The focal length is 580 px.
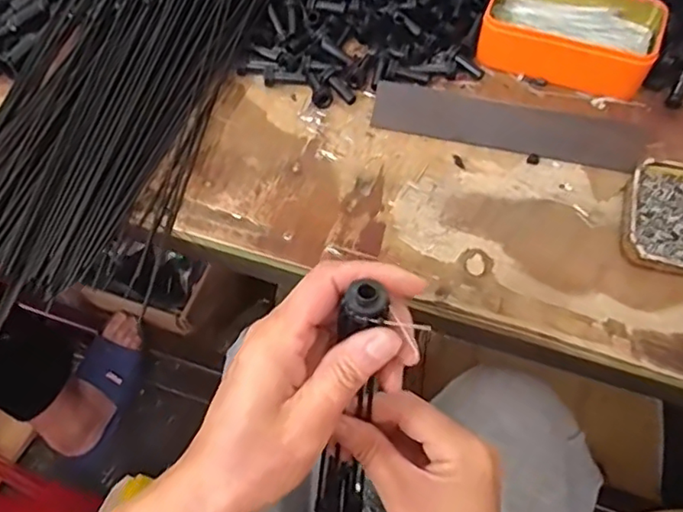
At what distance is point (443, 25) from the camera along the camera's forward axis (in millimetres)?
527

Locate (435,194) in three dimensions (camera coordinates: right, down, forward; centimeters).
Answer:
(7.6, -5.0, 47.5)

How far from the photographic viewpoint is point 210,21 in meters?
0.515

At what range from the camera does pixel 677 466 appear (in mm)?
1025

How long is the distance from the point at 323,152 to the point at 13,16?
34.1cm

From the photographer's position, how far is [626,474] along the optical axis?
1.067 metres

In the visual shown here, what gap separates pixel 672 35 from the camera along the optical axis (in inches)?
19.50

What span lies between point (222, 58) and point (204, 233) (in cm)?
16.1

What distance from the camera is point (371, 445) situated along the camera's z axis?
321 millimetres

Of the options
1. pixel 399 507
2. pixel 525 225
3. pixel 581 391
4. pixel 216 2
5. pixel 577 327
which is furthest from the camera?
pixel 581 391

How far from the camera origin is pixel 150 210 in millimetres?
472

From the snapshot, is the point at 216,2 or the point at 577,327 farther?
the point at 216,2

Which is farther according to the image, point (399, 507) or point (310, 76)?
point (310, 76)

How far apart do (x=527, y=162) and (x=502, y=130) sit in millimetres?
34

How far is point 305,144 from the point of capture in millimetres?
502

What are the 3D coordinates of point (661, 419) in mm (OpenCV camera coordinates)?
(571, 292, 1050)

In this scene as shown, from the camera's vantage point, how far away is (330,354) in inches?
10.49

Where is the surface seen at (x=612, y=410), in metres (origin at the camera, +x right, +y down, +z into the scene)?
(0.501, 0.286, 1.089)

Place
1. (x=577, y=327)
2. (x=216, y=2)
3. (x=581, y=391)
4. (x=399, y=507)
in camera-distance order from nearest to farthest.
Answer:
(x=399, y=507) → (x=577, y=327) → (x=216, y=2) → (x=581, y=391)

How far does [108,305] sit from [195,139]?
0.636 meters

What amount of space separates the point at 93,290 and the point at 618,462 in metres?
0.996

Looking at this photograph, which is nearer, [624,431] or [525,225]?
[525,225]

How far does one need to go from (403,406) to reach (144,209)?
0.905 feet
